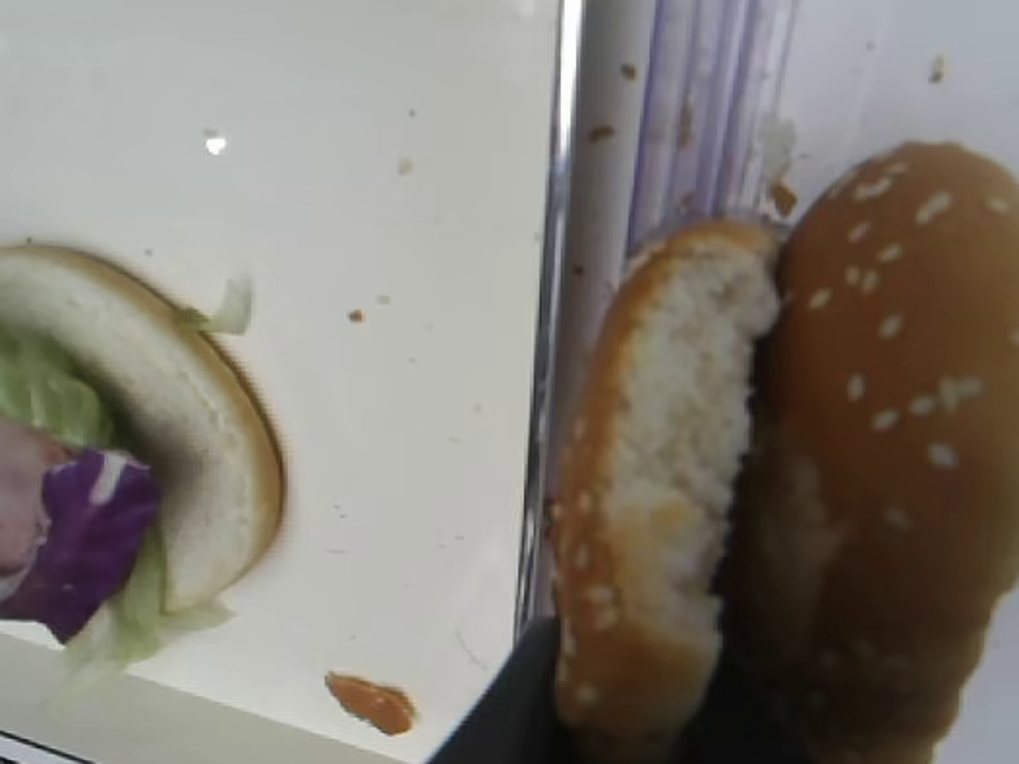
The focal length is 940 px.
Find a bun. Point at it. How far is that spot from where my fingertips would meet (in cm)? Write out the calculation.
Where the fingertips would meet: at (622, 696), depth ≈ 11.9 cm
Bun: at (186, 411), depth ≈ 20.1 cm
Forward = object depth - fingertip depth = 20.1 - 11.9 = 8.2 cm
Right of the fingertips ≈ -9.2 cm
Down from the fingertips ≈ -3.8 cm
Straight-line distance = sqrt(forward^2 + right^2 + down^2) = sqrt(8.2^2 + (-9.2)^2 + (-3.8)^2) = 12.9 cm
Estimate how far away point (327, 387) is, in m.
0.204
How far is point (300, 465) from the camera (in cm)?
21.7
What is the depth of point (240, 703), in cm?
26.8
